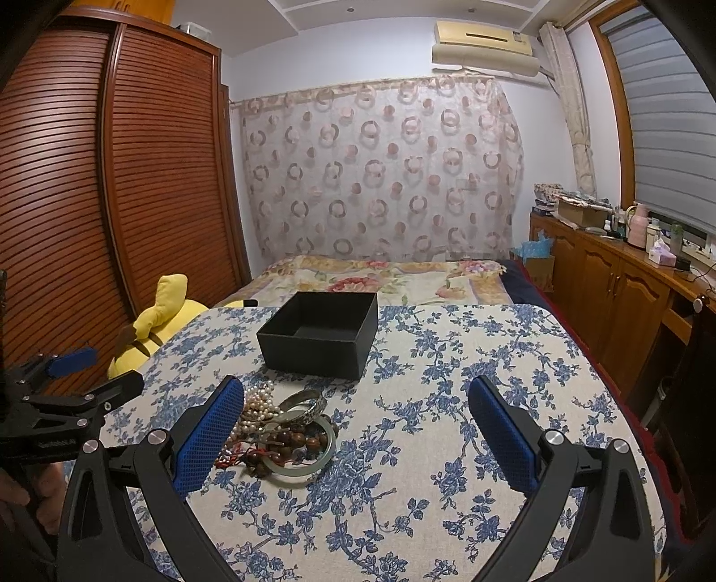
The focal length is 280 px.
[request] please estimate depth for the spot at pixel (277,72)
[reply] The camera's distance to the spot at pixel (277,72) comes out to 168.4 centimeters.
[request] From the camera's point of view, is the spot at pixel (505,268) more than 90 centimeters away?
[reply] Yes.
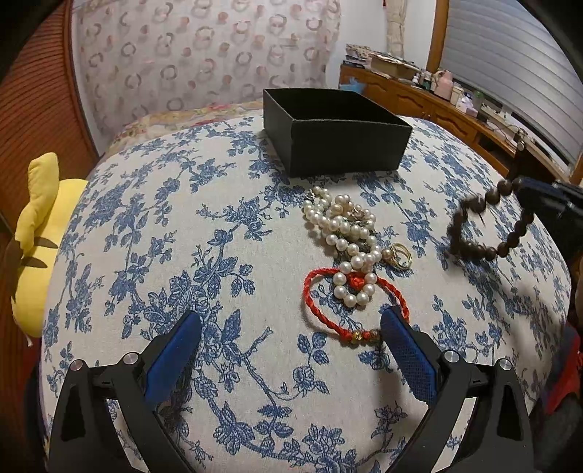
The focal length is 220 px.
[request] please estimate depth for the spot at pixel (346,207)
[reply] The camera's distance to the spot at pixel (346,207) comes out to 15.3 centimeters.
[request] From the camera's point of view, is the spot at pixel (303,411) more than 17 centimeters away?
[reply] No.
